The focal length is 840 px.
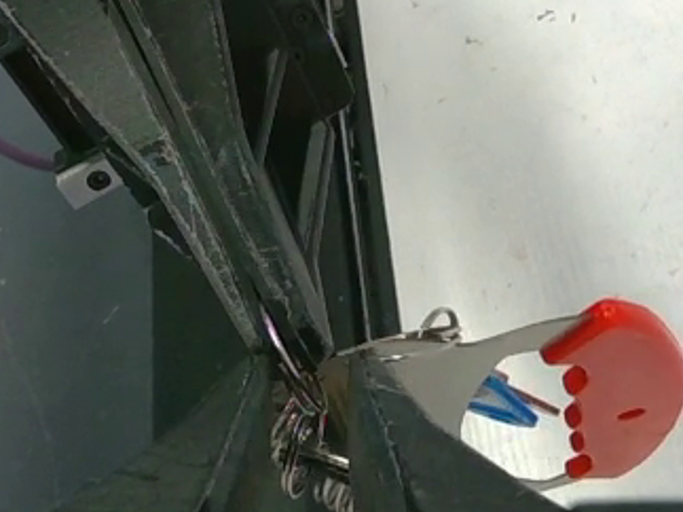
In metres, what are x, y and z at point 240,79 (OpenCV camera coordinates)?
(-0.022, -0.039, 0.184)

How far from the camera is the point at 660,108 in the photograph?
40.8 cm

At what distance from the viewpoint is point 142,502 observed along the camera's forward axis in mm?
80

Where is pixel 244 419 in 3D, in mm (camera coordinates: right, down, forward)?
(-13, 21, 108)

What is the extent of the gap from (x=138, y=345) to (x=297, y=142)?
1.123 feet

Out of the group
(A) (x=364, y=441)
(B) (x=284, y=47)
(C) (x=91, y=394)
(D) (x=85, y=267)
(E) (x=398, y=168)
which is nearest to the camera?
(A) (x=364, y=441)

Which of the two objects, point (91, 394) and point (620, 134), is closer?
point (620, 134)

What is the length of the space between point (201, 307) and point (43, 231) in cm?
16.6

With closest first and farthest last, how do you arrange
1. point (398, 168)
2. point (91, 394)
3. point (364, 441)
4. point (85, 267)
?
1. point (364, 441)
2. point (398, 168)
3. point (91, 394)
4. point (85, 267)

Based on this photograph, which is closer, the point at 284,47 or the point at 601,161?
the point at 284,47

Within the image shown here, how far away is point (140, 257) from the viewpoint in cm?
53.3

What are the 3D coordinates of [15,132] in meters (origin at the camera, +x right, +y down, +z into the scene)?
(-0.253, -0.096, 0.640)

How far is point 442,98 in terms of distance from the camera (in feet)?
1.539

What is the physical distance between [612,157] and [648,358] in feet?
0.852

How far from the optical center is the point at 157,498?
82 mm

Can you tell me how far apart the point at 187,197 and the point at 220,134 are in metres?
0.013

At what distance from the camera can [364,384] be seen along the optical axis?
0.124 meters

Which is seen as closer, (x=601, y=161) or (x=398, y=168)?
(x=601, y=161)

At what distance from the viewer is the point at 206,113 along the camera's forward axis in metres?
0.150

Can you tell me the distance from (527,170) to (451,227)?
0.048 meters

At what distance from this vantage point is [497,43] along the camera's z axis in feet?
1.526

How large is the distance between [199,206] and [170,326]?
1.189ft

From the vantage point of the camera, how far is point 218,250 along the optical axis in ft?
0.490
